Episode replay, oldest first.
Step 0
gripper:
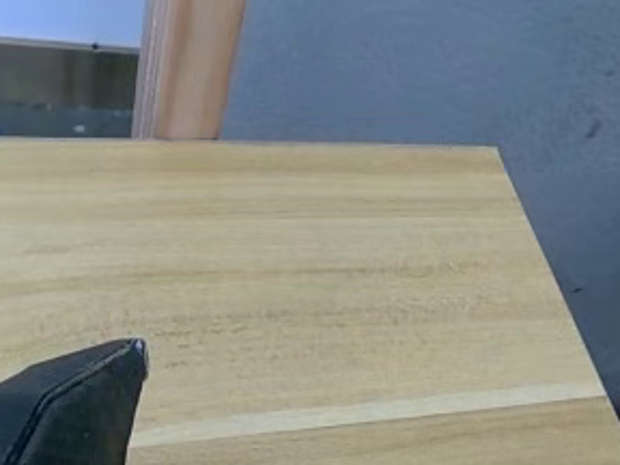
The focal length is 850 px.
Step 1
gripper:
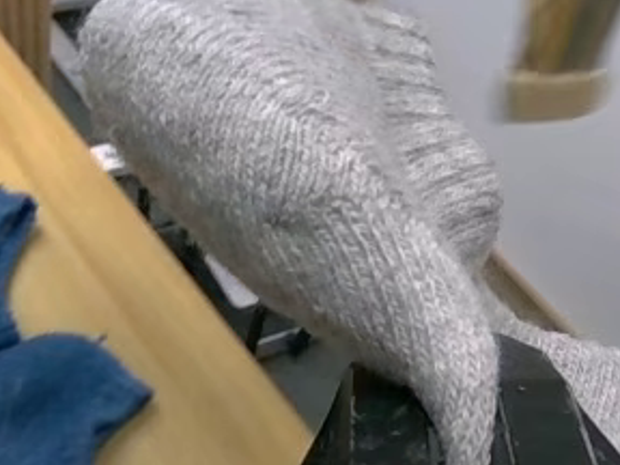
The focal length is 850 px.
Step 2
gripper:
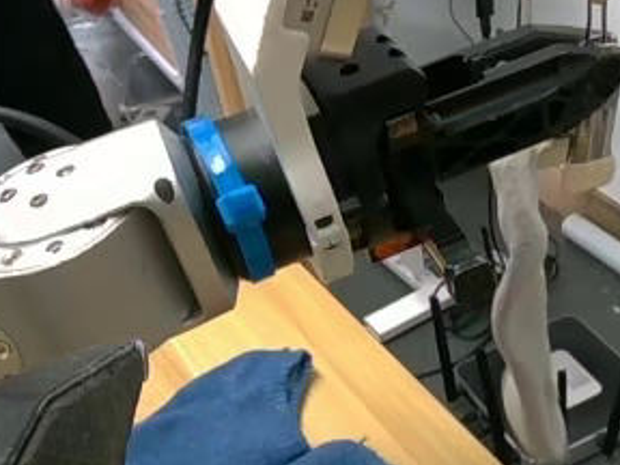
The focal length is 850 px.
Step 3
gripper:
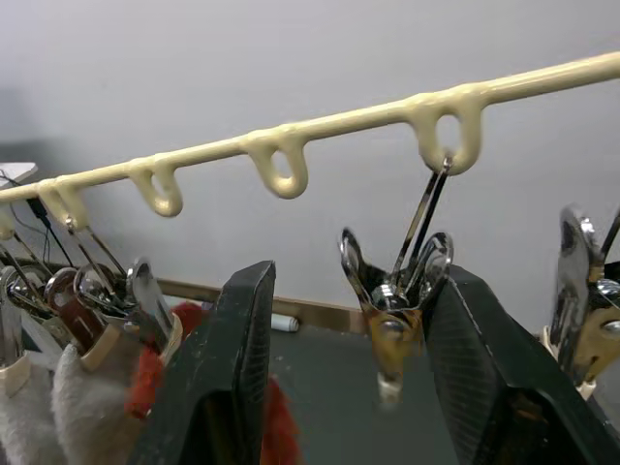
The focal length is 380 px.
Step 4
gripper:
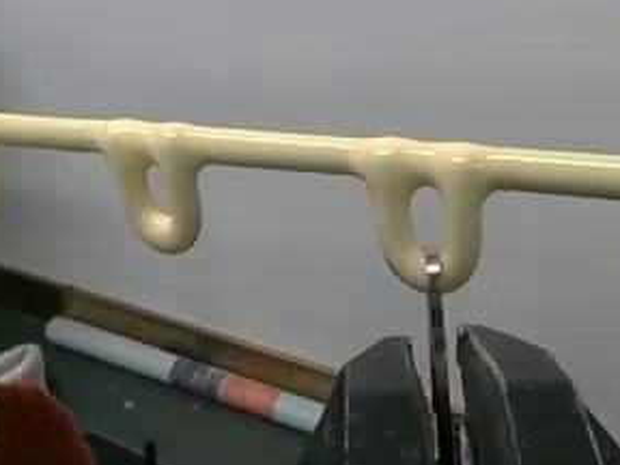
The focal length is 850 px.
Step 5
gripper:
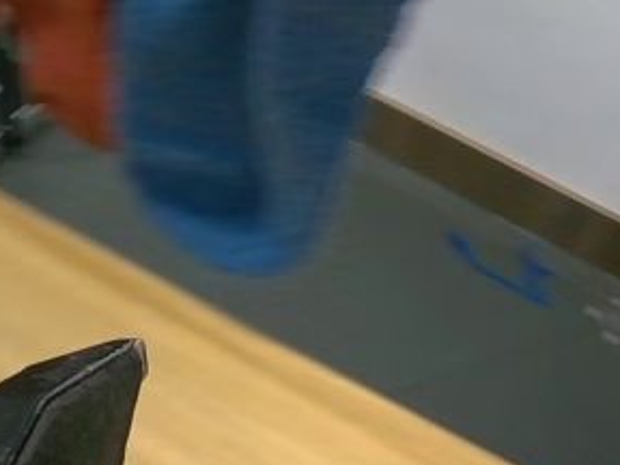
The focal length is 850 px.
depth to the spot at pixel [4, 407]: 79 millimeters
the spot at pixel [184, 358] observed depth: 301 millimeters
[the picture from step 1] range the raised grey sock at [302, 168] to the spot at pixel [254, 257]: 10 millimeters
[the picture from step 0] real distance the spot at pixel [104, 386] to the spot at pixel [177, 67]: 161 millimeters
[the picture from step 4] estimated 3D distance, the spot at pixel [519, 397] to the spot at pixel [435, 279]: 31 millimeters
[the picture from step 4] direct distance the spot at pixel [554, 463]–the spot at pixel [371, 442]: 16 millimeters
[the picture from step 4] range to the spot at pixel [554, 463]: 69 millimeters
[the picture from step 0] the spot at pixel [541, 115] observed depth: 628 millimeters
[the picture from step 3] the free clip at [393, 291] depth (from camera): 94 millimeters
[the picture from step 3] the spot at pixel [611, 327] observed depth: 111 millimeters
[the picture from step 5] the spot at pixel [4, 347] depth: 298 millimeters
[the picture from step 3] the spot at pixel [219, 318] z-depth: 73 millimeters
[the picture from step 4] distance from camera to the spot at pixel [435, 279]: 108 millimeters
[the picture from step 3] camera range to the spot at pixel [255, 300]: 78 millimeters
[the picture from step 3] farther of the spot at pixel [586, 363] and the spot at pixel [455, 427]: the spot at pixel [586, 363]
